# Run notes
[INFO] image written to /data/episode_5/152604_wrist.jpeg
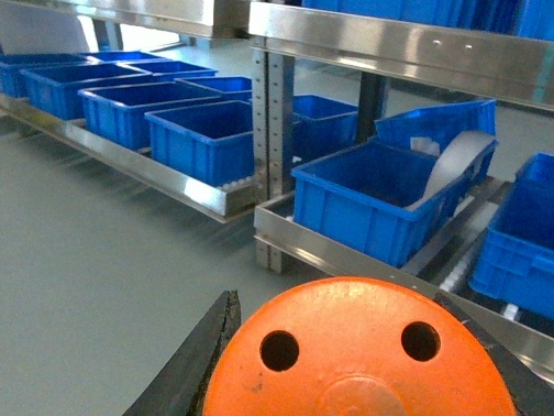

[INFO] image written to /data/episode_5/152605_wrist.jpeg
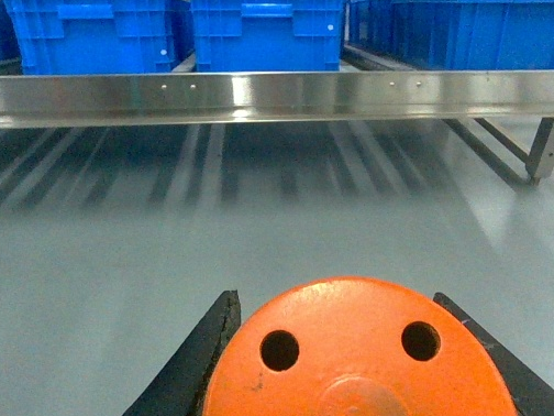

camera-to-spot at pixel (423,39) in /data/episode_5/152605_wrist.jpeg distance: 1.115 m.
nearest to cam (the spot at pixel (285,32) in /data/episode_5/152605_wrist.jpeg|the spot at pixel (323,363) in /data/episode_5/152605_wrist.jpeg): The spot at pixel (323,363) in /data/episode_5/152605_wrist.jpeg.
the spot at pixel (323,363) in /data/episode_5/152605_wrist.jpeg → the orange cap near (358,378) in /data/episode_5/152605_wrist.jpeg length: 0.005 m.
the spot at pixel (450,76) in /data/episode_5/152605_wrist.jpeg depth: 0.923 m.
